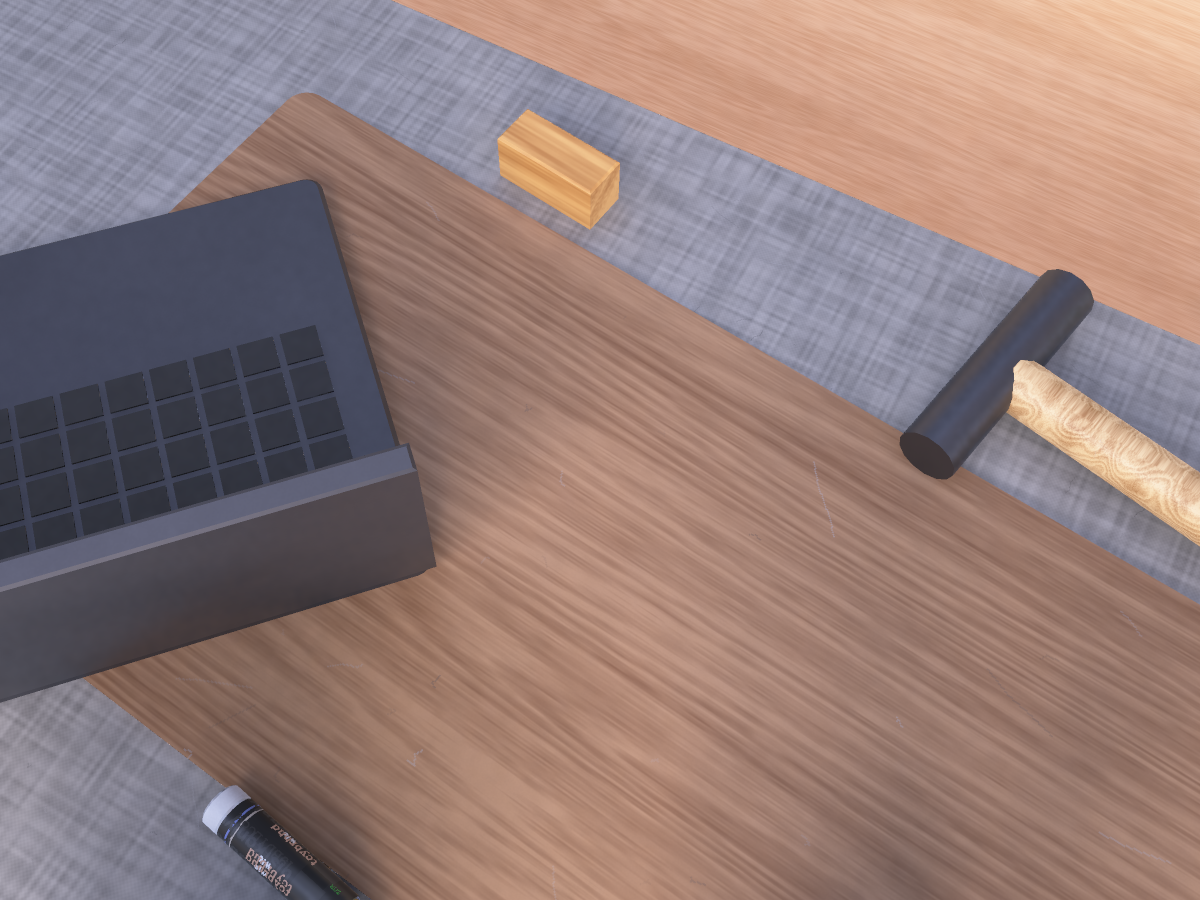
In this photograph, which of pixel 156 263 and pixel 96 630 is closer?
pixel 96 630

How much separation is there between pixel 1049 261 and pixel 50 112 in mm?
757

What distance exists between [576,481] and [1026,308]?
0.690ft

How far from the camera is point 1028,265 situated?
1.067 metres

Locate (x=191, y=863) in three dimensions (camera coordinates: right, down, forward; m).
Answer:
(-0.152, 0.153, 0.481)

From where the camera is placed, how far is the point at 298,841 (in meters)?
0.473

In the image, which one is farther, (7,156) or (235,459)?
(7,156)

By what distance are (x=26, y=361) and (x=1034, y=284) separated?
17.49 inches

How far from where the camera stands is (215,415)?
1.801 feet

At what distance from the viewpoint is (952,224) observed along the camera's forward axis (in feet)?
3.520

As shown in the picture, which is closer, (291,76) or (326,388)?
(326,388)

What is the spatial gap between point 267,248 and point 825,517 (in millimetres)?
277

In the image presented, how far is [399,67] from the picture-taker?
659 millimetres

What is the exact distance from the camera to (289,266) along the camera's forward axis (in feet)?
1.919

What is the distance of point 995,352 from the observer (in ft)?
1.817

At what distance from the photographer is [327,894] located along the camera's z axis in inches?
18.03

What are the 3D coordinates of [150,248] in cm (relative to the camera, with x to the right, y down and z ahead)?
(-20.4, -9.1, 58.8)
